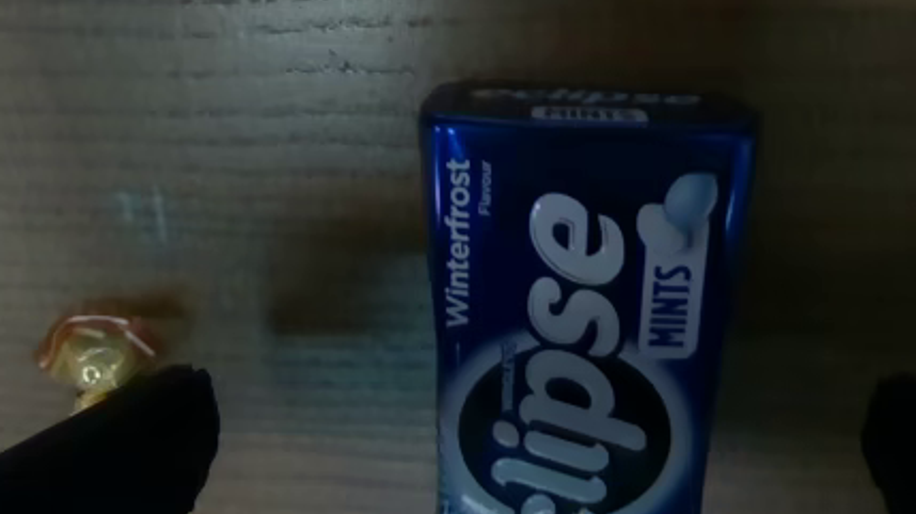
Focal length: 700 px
1. how far left right up down to get on the blue mint box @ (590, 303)
Measure in cm. Positive means left and up.
[0, 2]
2. Are the gripper fingertips closer than 10 centimetres to the gold-wrapped candy? Reply YES or NO.
YES.
